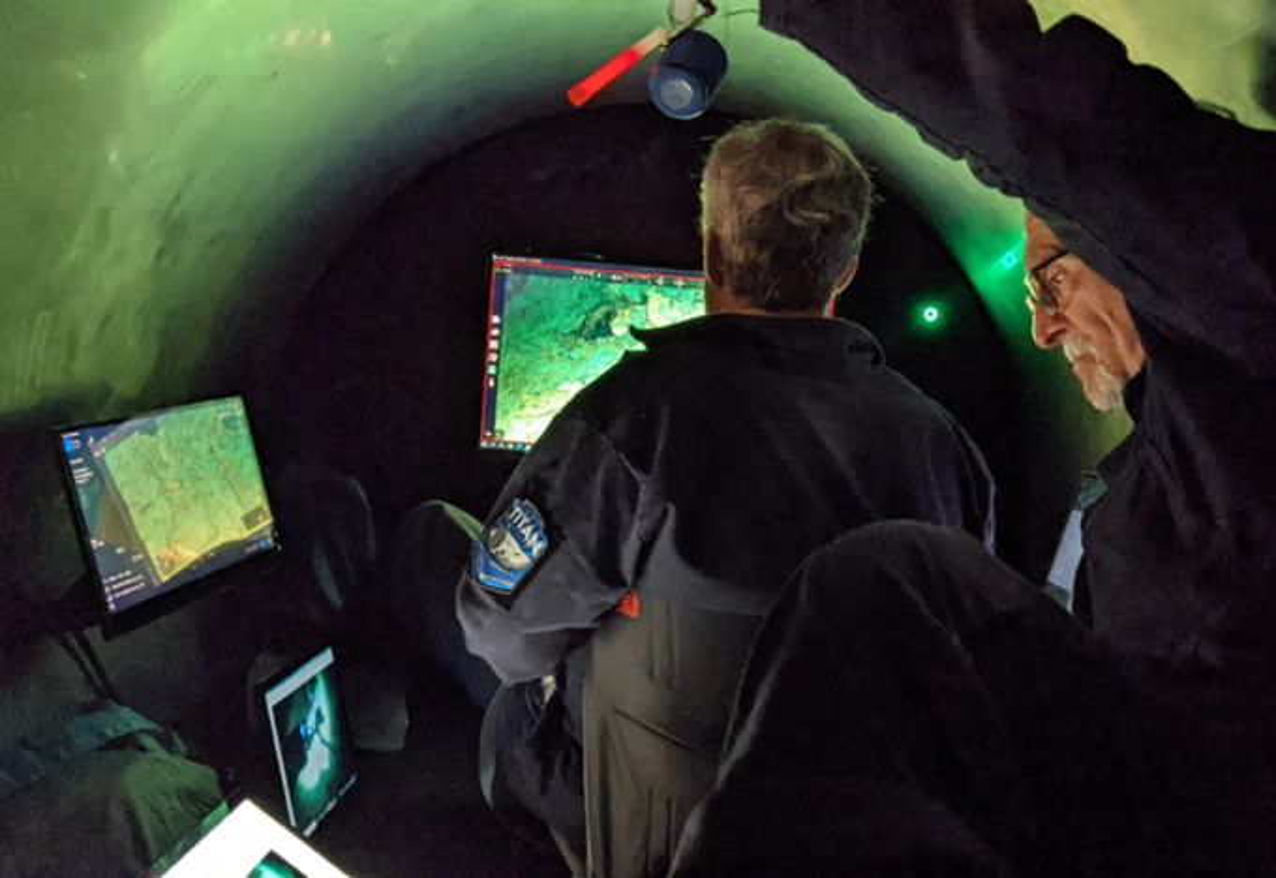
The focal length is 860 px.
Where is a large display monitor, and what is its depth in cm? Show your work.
Position in the image: (167, 507)
Edges: (107, 635), (216, 400)
Size in the image = √((216 - 107)² + (635 - 400)²) = 259 px
Physical size ≈ 33.9 cm
Distance from the camera = focal length · physical size / size in the image = 860 · 33.9 / 259 = 112.6 cm
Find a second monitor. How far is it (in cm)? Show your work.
Position in the image: (565, 334)
Edges: (483, 396), (691, 271)
Size in the image = √((691 - 483)² + (396 - 271)²) = 243 px
Physical size ≈ 42.6 cm
Distance from the camera = focal length · physical size / size in the image = 860 · 42.6 / 243 = 150.8 cm
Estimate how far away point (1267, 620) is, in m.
0.475
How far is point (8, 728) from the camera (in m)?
0.965
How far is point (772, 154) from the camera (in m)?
0.918
